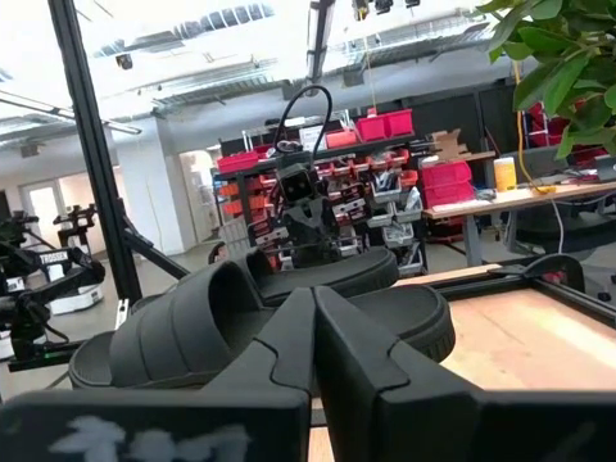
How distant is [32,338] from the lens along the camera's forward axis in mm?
780

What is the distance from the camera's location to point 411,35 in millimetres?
4600

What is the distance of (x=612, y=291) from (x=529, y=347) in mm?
2569

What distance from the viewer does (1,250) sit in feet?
2.37

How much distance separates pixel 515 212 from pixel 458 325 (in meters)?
2.42

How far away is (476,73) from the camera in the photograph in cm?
499.4

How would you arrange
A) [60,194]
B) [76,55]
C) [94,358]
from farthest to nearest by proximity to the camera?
[60,194] → [76,55] → [94,358]

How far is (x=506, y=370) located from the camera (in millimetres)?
507

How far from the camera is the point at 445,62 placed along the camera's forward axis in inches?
196.15

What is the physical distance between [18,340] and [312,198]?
2.151ft

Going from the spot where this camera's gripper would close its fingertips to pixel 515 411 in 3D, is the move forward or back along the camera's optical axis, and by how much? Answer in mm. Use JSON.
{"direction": "back", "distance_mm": 74}

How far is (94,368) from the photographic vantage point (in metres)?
0.27

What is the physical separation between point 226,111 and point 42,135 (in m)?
2.15

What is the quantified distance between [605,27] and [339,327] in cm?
32.8

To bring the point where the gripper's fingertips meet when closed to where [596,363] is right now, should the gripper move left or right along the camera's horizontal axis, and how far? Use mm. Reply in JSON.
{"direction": "right", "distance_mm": 322}

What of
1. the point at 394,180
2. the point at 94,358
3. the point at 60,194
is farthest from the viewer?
the point at 60,194

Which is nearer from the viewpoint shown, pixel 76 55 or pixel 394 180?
pixel 76 55

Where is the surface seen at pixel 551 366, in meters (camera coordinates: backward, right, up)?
(-0.501, 0.279, -0.157)

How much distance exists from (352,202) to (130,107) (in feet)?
15.61

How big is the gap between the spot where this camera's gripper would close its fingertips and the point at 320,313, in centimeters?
2.2

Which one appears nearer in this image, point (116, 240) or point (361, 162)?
point (116, 240)

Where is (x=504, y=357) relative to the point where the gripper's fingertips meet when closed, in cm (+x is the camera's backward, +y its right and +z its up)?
(-42.8, 24.4, -13.9)

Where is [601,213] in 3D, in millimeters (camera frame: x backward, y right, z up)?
(-2725, 1807, 107)

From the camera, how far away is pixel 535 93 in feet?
1.11

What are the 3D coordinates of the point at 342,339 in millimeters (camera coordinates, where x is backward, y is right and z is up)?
(-76, 6, -20)

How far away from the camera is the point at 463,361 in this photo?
547 millimetres
